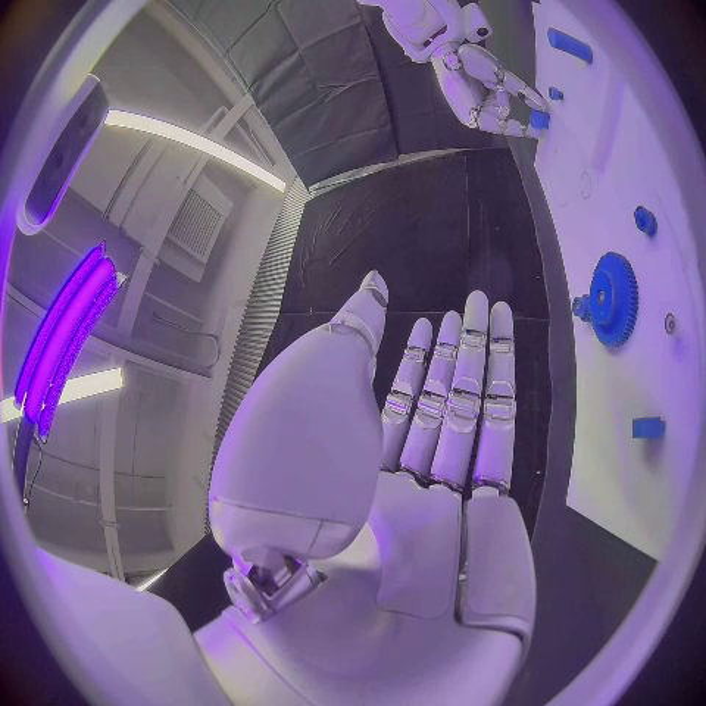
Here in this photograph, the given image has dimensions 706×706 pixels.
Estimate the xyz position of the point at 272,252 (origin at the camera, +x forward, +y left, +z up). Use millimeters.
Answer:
(1452, 670, 674)

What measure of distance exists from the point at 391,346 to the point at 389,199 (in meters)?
0.715

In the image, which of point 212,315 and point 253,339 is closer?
point 253,339

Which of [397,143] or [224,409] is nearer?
[397,143]

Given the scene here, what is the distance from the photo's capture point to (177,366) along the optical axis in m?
1.299

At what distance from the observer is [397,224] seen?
909mm

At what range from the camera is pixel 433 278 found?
74.7 centimetres

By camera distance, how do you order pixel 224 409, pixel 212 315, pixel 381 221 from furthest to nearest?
1. pixel 212 315
2. pixel 224 409
3. pixel 381 221

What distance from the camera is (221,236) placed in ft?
5.600

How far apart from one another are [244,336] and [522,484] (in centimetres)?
167.1

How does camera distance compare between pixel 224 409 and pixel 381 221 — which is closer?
pixel 381 221

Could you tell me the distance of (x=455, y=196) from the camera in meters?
0.780

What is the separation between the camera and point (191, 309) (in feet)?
5.036

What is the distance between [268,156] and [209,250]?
1.403 meters

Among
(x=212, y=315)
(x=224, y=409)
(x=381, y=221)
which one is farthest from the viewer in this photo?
(x=212, y=315)

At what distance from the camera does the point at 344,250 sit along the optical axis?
1.040 metres

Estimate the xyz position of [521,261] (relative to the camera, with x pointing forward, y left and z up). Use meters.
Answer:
(0.566, -0.625, 0.288)

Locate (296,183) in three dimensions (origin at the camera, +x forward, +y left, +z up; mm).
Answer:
(1621, 579, 1353)

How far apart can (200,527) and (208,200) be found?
2402 millimetres

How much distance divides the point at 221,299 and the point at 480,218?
2028 mm

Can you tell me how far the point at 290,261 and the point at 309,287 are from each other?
0.325 metres

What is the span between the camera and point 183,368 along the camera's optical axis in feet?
4.407

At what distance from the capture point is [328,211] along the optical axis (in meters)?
1.214
